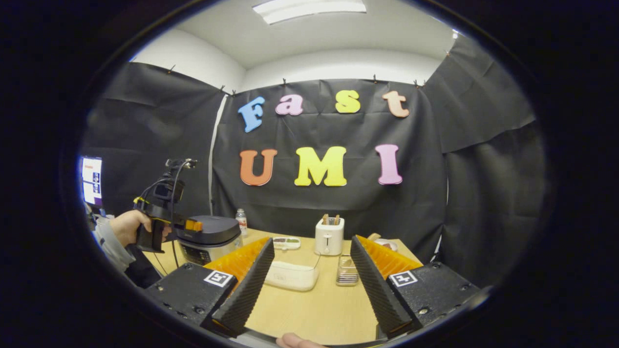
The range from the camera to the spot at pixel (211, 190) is 1067mm.
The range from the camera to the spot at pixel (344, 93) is 1141mm.
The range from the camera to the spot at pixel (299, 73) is 1350mm.
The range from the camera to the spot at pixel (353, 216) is 956mm.
